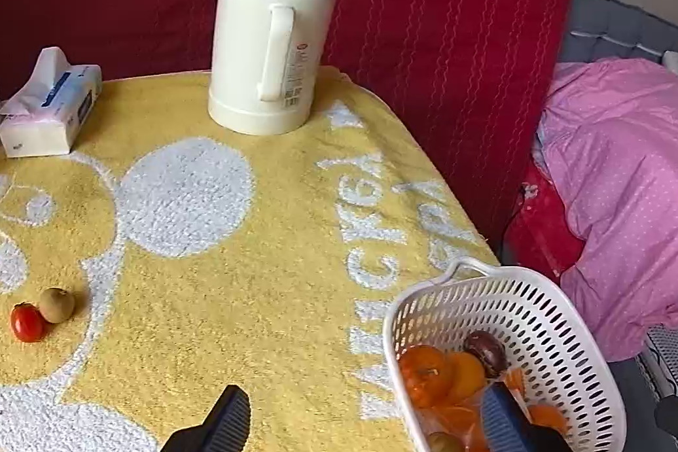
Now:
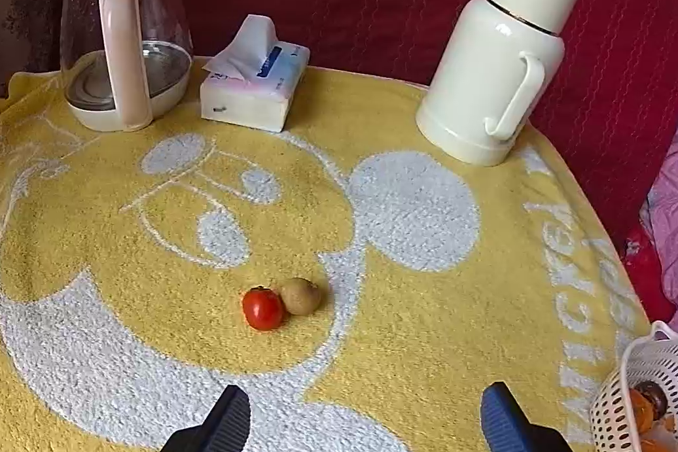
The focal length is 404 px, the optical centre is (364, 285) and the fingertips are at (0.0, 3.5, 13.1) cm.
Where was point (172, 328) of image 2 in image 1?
out of view
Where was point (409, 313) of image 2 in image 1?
[161, 302]
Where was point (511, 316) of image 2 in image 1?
[283, 285]
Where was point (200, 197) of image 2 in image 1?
out of view
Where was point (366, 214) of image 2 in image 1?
[128, 212]
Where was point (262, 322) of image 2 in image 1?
[26, 335]
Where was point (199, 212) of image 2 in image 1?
out of view
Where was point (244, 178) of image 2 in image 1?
[28, 206]
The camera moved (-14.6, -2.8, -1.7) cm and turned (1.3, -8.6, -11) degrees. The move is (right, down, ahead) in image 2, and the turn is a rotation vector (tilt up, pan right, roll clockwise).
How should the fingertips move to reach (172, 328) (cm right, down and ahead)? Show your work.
Match in image 1: out of view, so can't triangulate
Depth by eye ≈ 25.8 cm
Right of the camera ≈ -13.4 cm
Down from the camera ≈ 3.0 cm
From the fingertips = (right, down, depth) - fingertips = (-13.4, 3.0, 25.8) - (0.0, 3.5, 13.1) = (-13.4, -0.5, 12.7) cm
Between the fingers? no
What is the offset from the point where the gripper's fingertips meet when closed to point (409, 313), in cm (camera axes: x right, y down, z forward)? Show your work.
Match in image 1: (161, 302)
Lens distortion: too large to triangulate
Depth by eye ≈ 31.4 cm
Right of the camera = (x - centre x) * depth / focal length = (409 - 364) * 31.4 / 404 = 3.5 cm
Down from the camera = (y - centre y) * depth / focal length = (313 - 285) * 31.4 / 404 = 2.2 cm
From the fingertips = (right, down, depth) - fingertips = (3.5, 2.2, 31.4) - (0.0, 3.5, 13.1) = (3.5, -1.3, 18.3) cm
Between the fingers? no
